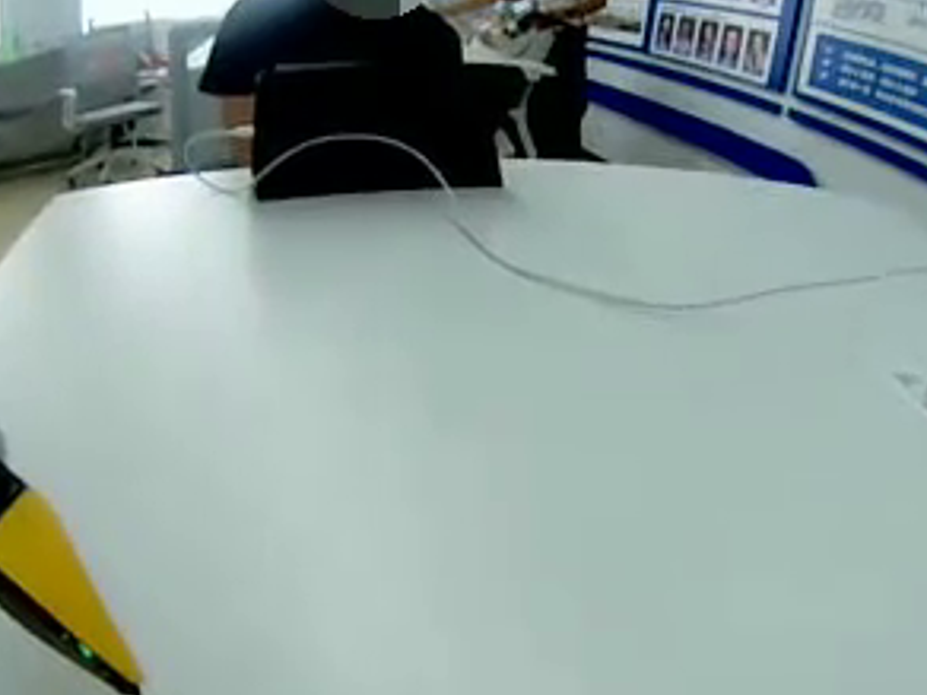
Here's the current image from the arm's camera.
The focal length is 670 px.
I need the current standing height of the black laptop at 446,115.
It's 10.2 centimeters tall.
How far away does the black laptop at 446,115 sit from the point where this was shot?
It's about 51.5 centimeters away.
